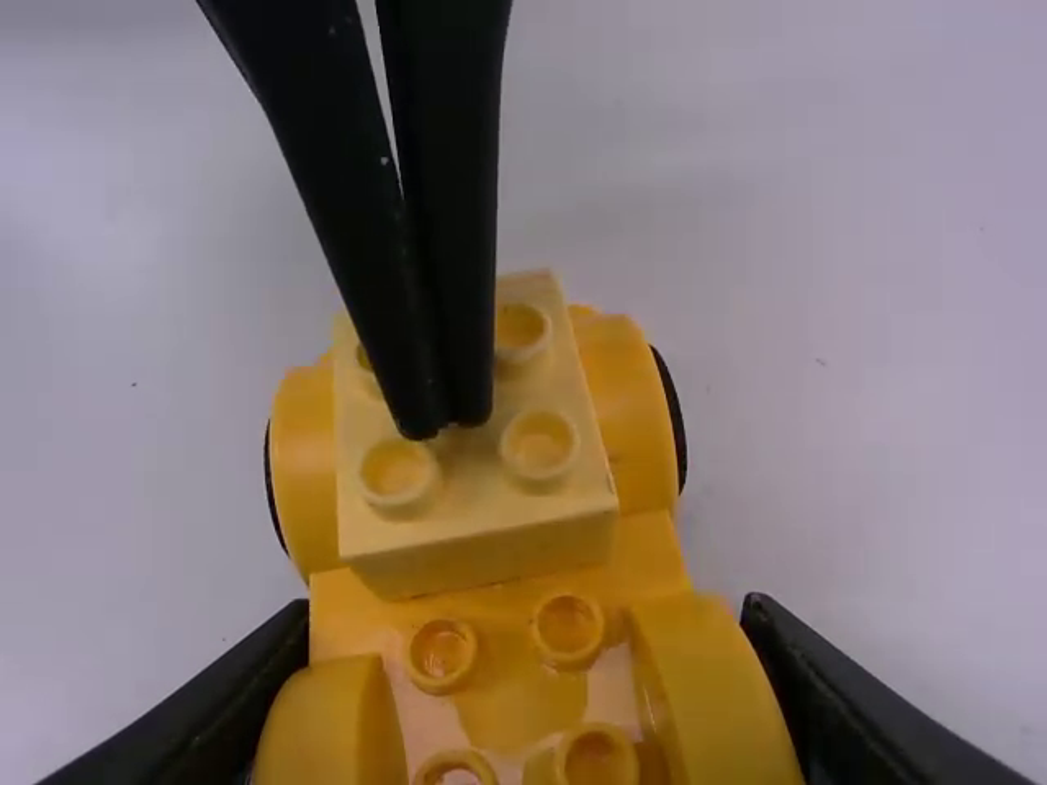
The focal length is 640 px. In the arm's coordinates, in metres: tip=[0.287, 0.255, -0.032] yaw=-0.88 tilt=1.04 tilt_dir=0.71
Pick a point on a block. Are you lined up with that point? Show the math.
Block: at (507, 499)
Going straight down, the gripper lands at: (530, 635)
Gap right in the picture ≈ -0.001 m
Gap up in the picture ≈ 0.008 m
Picture right, in the arm's axes = (cos(yaw), sin(yaw)) = (cos(-0.88), sin(-0.88)) = (0.637, -0.771)
Picture up, in the arm's axes = (-sin(yaw), cos(yaw)) = (0.771, 0.637)
Move = gap right · picture right + gap up · picture up = -0.001 · (0.637, -0.771) + 0.008 · (0.771, 0.637) = (0.006, 0.006) m
New position = tip + move = (0.287, 0.255) + (0.006, 0.006) = (0.293, 0.261) m
Length of the move = √(0.006² + 0.006²) = 0.008 m
Lined up (within 0.02 m)? 0.008 < 0.02, so yes
